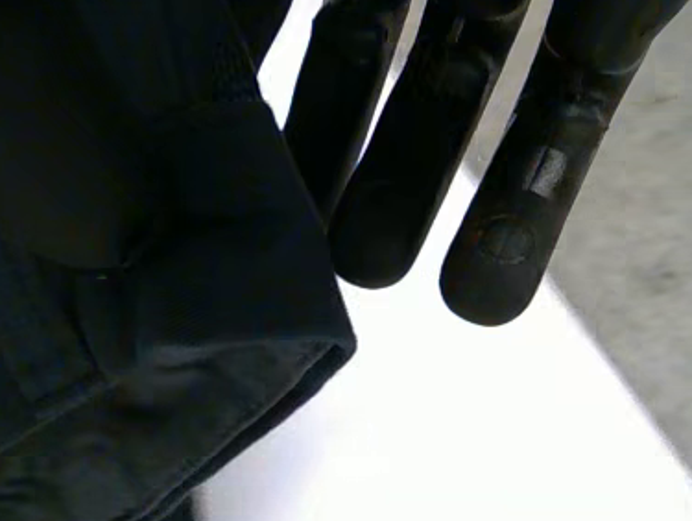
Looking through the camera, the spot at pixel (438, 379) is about 43.3 cm away.
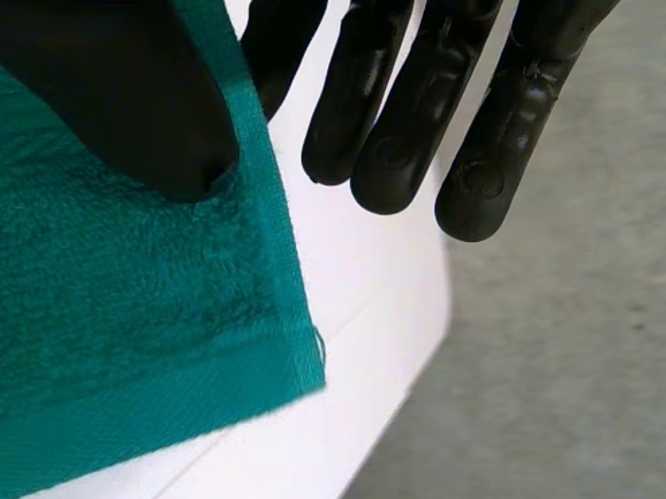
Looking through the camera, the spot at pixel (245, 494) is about 32.0 cm away.
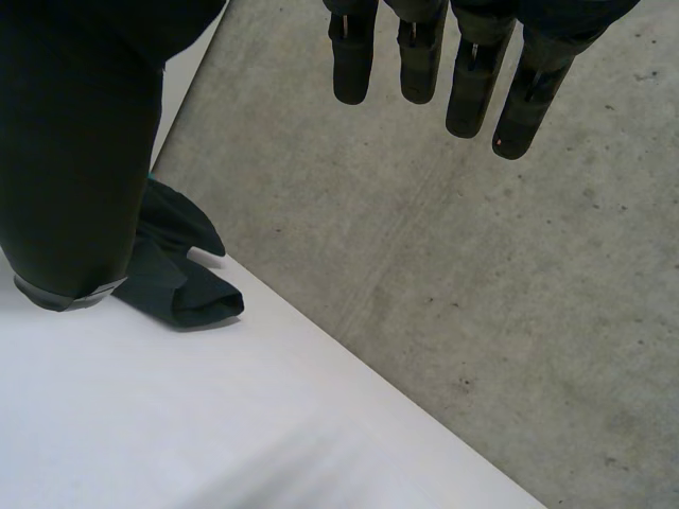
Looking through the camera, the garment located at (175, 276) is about 51.9 cm away.
